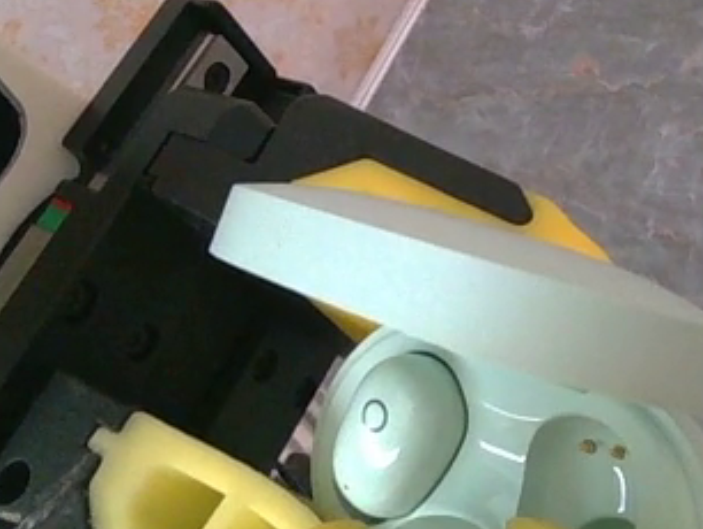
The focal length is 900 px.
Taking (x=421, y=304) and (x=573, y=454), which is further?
(x=573, y=454)

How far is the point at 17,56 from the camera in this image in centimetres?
13.5

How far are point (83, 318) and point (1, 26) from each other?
543 millimetres

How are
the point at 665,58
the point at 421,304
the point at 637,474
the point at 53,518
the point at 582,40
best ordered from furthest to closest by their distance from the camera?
the point at 582,40, the point at 665,58, the point at 53,518, the point at 637,474, the point at 421,304

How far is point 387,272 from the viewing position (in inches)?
3.14

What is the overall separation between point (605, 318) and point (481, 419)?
0.042 metres

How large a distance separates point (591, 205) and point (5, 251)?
1.356 ft

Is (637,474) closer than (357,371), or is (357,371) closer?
(637,474)

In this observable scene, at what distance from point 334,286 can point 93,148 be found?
8.0 cm

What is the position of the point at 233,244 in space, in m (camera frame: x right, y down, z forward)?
(-0.012, -0.002, 0.094)

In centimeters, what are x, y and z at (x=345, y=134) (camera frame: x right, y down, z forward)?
(-0.1, -1.9, 13.2)

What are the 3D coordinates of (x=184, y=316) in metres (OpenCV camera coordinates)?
(-0.027, 0.008, 0.154)

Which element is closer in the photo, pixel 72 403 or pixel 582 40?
pixel 72 403

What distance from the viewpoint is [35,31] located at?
629 millimetres

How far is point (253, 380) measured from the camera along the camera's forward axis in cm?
16.9

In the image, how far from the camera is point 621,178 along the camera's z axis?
0.499m

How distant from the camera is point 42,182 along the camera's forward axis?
0.484 feet

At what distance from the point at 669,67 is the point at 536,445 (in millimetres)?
442

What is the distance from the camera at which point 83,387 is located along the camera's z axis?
0.127 metres

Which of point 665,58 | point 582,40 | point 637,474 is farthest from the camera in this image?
point 582,40

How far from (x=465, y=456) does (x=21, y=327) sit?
65 mm

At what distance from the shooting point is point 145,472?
119 mm

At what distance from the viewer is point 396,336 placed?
0.121 metres
